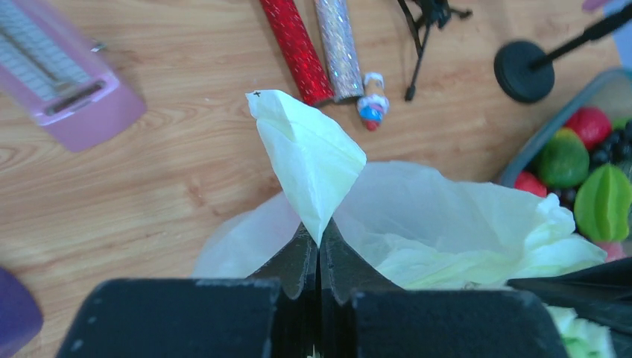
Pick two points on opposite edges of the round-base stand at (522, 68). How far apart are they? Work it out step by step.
Physical size ≈ 10.4 cm
Opposite edges: (507, 44), (541, 99)
Apparent size = √((541 - 507)² + (99 - 44)²) = 65 px
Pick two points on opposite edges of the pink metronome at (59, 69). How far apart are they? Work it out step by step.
Physical size ≈ 8.1 cm
Opposite edges: (23, 106), (89, 39)
Apparent size = √((89 - 23)² + (106 - 39)²) = 94 px
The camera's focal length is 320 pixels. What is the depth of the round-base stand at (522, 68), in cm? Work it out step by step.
Depth = focal length × physical size / apparent size = 320 × 10.4 / 65 = 51.2 cm
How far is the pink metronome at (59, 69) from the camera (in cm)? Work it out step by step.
Depth = focal length × physical size / apparent size = 320 × 8.1 / 94 = 27.6 cm
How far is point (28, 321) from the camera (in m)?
0.306
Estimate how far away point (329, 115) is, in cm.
43.2
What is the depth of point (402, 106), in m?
0.463
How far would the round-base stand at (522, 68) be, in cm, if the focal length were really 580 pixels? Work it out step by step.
Depth = focal length × physical size / apparent size = 580 × 10.4 / 65 = 92.8 cm
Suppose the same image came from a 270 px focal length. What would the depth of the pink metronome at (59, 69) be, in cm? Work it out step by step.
Depth = focal length × physical size / apparent size = 270 × 8.1 / 94 = 23.3 cm
